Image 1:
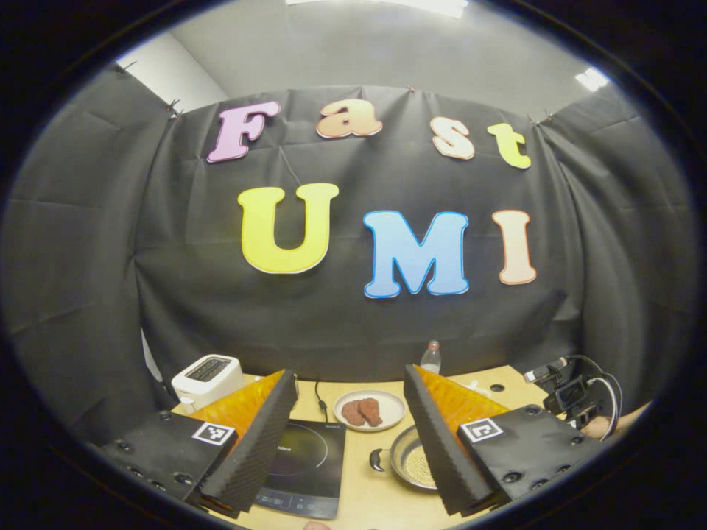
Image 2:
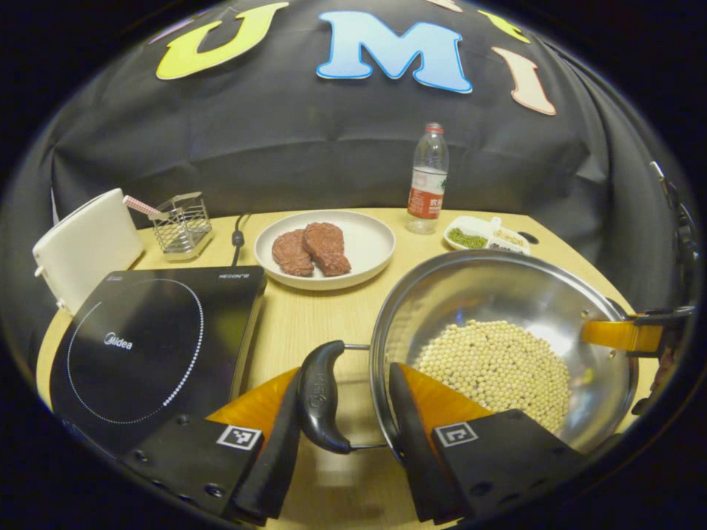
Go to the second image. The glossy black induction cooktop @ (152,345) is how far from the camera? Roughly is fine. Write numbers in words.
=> thirteen centimetres
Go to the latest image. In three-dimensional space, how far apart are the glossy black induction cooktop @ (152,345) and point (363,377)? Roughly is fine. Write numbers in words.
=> nineteen centimetres
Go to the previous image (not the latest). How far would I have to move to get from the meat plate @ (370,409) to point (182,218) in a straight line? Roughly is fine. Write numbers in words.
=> ninety-eight centimetres
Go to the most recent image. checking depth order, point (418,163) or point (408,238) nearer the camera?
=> point (418,163)
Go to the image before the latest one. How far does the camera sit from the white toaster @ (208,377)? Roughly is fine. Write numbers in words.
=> forty-six centimetres
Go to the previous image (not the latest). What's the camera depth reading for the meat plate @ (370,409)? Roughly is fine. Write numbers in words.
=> fifty-five centimetres
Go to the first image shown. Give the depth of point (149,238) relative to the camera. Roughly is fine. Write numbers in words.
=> seventy centimetres
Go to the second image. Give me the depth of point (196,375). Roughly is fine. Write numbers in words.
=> twelve centimetres
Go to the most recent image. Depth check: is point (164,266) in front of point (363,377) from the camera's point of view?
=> nope
